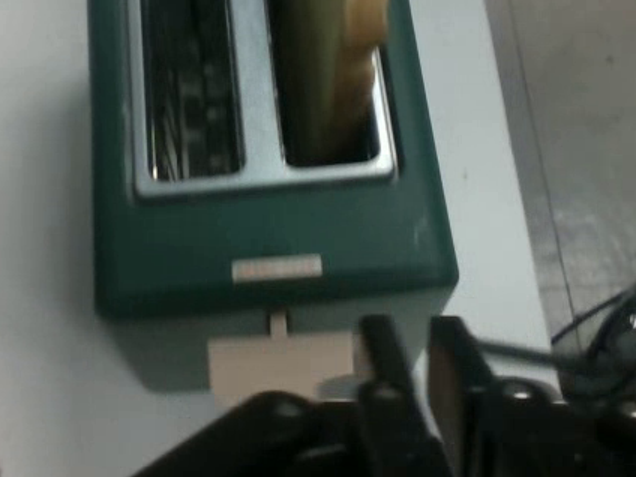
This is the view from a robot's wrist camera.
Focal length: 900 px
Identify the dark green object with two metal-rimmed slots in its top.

It is a two-slot toaster.

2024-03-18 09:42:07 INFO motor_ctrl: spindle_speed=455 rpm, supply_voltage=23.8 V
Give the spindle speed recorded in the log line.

455 rpm

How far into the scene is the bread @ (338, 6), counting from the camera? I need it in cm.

The bread @ (338, 6) sits about 30.5 centimetres away.

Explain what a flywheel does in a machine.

A flywheel stores rotational energy and helps keep a machine's speed steady.

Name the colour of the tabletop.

White

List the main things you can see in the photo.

A toaster with a slice of bread in it, a white table, a black gripper, some dark cables and a grey floor.

